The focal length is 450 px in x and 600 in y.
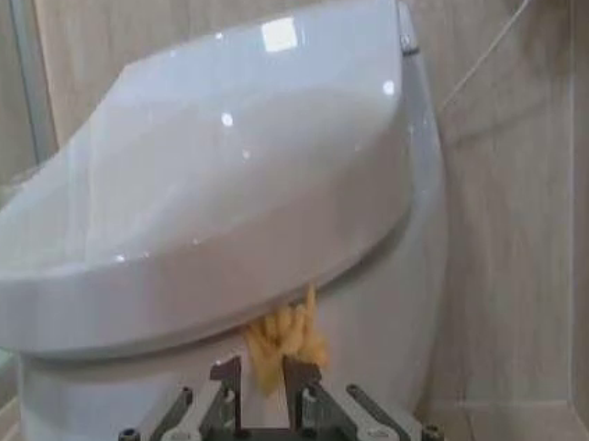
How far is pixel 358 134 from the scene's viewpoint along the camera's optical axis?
12.15 inches

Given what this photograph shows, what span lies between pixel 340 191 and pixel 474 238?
2.135ft

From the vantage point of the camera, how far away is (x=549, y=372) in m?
0.822

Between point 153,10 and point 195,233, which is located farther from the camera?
point 153,10

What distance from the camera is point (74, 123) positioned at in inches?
38.82

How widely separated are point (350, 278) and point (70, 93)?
0.920 metres

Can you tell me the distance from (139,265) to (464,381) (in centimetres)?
79.2

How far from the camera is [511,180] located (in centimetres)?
82.7

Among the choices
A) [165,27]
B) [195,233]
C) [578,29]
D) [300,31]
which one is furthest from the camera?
[165,27]

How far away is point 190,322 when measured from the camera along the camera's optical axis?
22.2 cm

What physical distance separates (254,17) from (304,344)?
0.738m

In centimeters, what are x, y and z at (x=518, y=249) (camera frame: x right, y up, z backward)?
(38.8, -3.9, -83.1)

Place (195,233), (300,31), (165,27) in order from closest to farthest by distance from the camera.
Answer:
(195,233), (300,31), (165,27)

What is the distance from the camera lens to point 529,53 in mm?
805

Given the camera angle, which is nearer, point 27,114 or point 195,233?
point 195,233

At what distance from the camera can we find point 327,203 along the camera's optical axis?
263mm

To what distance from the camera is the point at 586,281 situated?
0.725 metres

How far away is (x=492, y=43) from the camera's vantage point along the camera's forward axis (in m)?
0.828

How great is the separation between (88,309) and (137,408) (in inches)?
1.88

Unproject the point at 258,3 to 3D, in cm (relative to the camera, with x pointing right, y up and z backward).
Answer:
(-7.3, 31.6, -88.5)

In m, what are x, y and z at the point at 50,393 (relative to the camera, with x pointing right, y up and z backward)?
(-0.141, -0.075, -0.246)

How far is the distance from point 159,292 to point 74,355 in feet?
0.180
